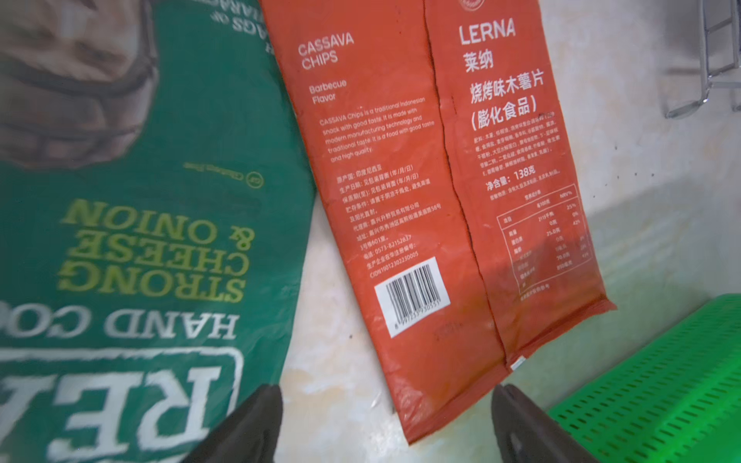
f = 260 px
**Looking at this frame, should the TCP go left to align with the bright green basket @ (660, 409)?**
no

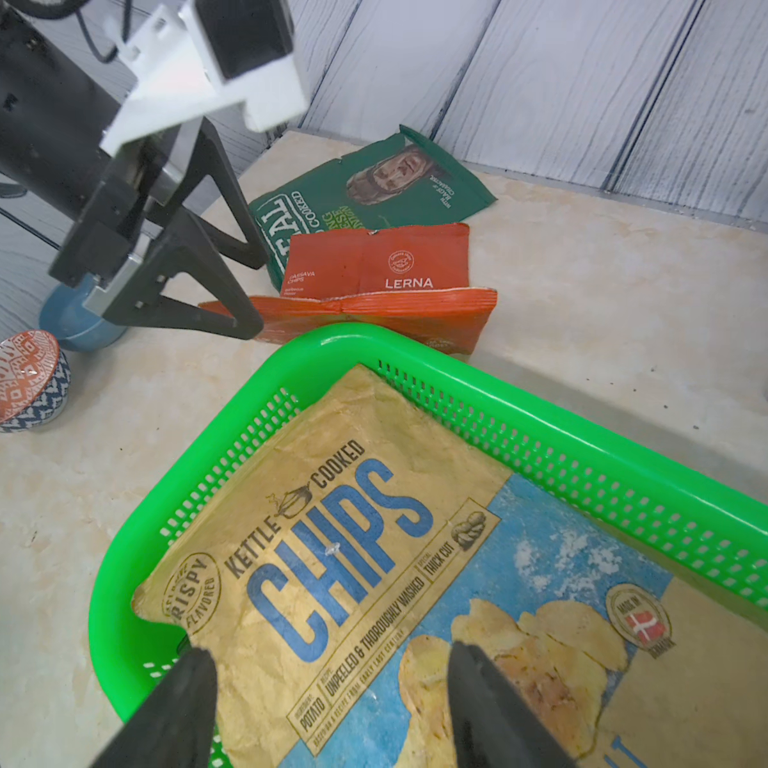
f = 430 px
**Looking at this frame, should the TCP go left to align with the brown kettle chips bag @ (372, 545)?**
no

